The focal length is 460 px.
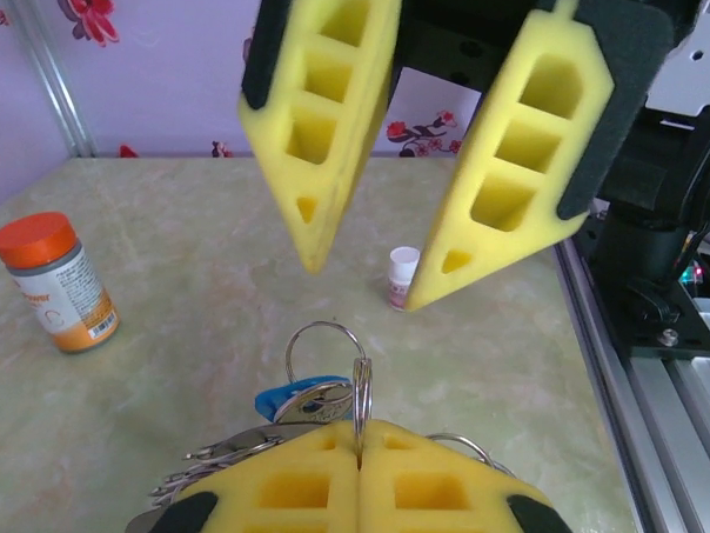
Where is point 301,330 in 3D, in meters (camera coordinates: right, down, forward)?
(-0.045, 0.053, 0.388)

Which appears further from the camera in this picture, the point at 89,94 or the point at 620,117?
the point at 89,94

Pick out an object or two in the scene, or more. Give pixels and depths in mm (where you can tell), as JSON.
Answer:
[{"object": "bottle", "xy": [54, 282], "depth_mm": 344}, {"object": "blue key", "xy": [293, 397]}, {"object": "small white cap", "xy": [401, 275], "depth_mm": 382}]

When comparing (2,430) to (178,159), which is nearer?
(2,430)

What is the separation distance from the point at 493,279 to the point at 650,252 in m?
0.127

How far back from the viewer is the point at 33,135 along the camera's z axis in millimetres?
703

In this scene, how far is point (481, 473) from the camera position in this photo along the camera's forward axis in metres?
0.069

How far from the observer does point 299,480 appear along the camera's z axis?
71 millimetres

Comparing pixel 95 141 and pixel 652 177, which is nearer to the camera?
pixel 652 177

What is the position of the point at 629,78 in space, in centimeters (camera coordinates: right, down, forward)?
(5.1, -3.5, 8.5)

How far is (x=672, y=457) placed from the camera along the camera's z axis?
280 mm

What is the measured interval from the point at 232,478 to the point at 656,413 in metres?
0.330

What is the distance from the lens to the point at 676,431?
294mm

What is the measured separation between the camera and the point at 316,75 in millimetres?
95

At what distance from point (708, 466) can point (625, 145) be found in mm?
216

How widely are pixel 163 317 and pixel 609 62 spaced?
408 millimetres

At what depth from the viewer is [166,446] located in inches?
12.18

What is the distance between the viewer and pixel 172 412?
33.1 cm
